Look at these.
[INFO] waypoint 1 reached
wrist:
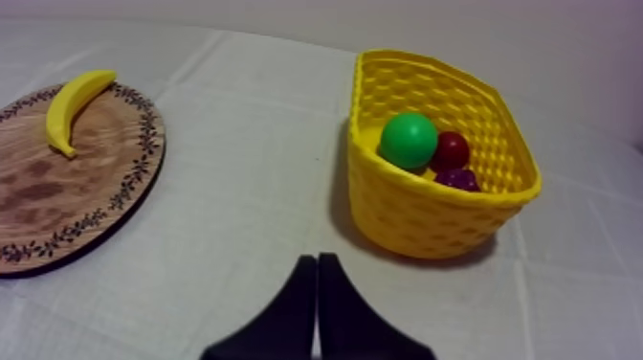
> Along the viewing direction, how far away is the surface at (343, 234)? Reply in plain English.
34.1 centimetres, roughly.
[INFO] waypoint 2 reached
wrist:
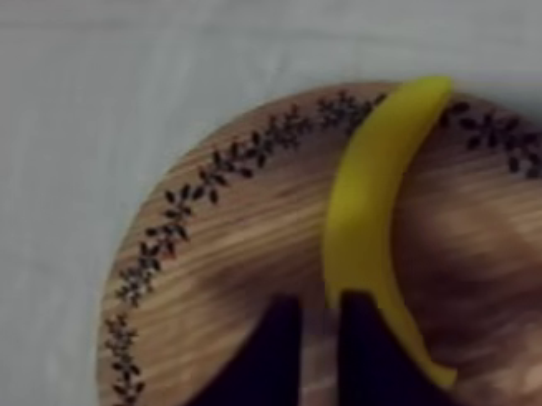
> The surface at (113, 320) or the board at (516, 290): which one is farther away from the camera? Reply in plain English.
The surface at (113, 320) is the more distant one.
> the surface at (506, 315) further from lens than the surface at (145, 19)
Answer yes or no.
no
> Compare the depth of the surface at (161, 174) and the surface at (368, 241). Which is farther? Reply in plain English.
The more distant is the surface at (161, 174).
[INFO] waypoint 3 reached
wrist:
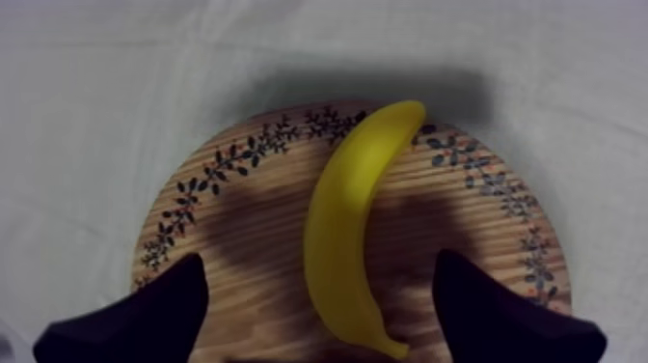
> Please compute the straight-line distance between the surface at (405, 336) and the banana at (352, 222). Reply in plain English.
Roughly 8.7 centimetres in a straight line.
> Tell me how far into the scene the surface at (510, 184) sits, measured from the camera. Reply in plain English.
I'd estimate 20.1 centimetres.
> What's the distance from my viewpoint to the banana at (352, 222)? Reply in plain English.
It's about 18.8 centimetres away.
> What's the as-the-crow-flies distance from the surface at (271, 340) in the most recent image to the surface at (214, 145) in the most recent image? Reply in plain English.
approx 13.3 centimetres
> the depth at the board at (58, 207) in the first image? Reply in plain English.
It's roughly 28.9 centimetres from the lens.
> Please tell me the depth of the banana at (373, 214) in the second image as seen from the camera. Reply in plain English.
It's roughly 28.6 centimetres from the lens.
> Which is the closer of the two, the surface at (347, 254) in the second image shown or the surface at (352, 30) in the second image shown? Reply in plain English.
The surface at (347, 254) in the second image shown sits closer.
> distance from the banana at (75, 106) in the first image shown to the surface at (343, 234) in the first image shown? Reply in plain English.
About 35.5 centimetres apart.
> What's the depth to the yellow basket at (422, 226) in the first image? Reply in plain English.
Close to 28.8 centimetres.
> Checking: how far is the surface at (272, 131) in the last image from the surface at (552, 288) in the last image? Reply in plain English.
I get 19.7 centimetres.
